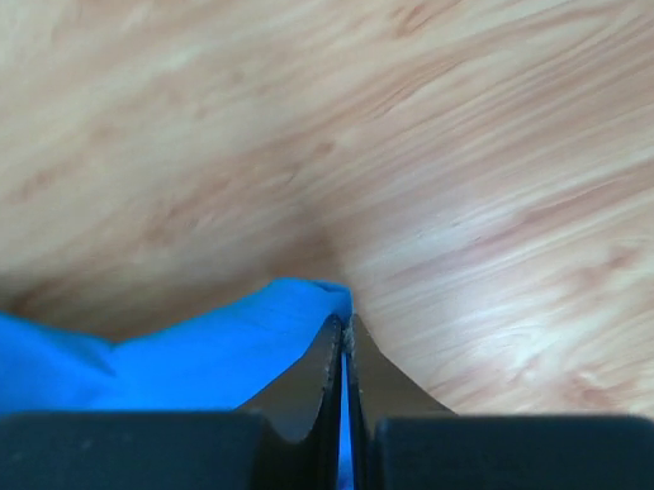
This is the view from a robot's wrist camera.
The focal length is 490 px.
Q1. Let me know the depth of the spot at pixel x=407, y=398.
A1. 3.4 in

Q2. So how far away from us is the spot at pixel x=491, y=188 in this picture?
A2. 14.1 in

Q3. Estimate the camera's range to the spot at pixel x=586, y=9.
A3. 13.5 in

